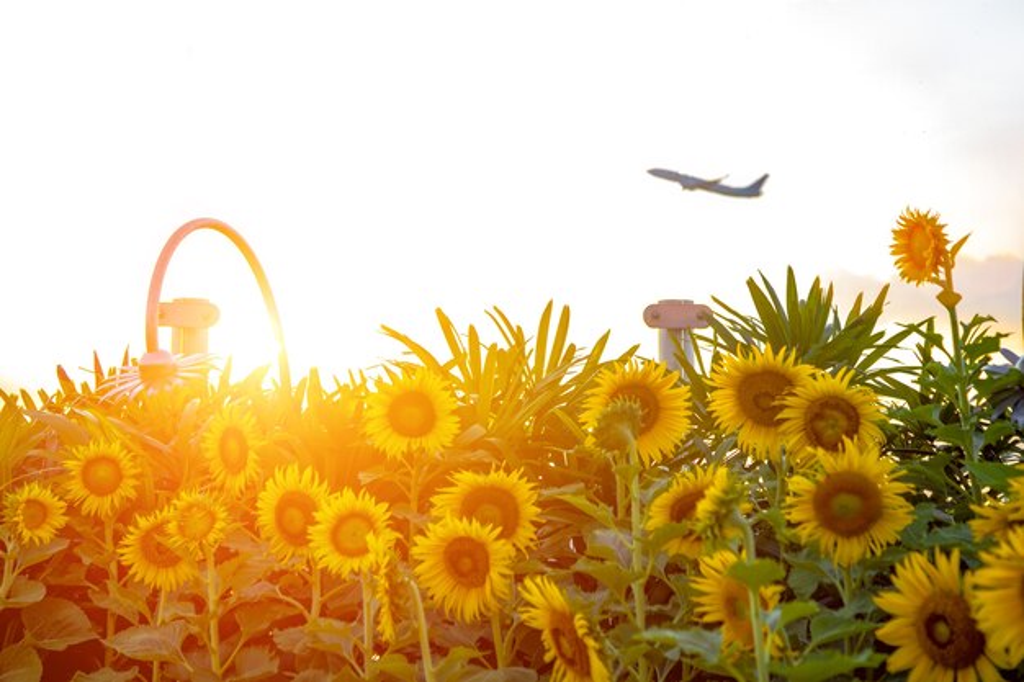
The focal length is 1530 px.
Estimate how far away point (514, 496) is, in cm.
216.3
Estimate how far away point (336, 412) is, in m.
2.56
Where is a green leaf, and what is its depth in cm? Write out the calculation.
Location: (686, 641)
Edge pixels: (637, 635), (720, 648)
Apparent size = √((720 - 637)² + (648 - 635)²) = 84 px
Actual size ≈ 9.6 cm
Distance from the camera = focal length · actual size / apparent size = 1530 · 9.6 / 84 = 174.9 cm
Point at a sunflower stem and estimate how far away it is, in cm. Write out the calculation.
Location: (962, 394)
Edge pixels: (947, 273), (977, 502)
Apparent size = √((977 - 947)² + (502 - 273)²) = 231 px
Actual size ≈ 36.6 cm
Distance from the camera = focal length · actual size / apparent size = 1530 · 36.6 / 231 = 242.4 cm
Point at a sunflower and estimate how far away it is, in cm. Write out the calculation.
Location: (849, 502)
Edge pixels: (787, 509), (908, 502)
Apparent size = √((908 - 787)² + (509 - 502)²) = 121 px
Actual size ≈ 15.5 cm
Distance from the camera = focal length · actual size / apparent size = 1530 · 15.5 / 121 = 196.0 cm
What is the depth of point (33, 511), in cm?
269.3
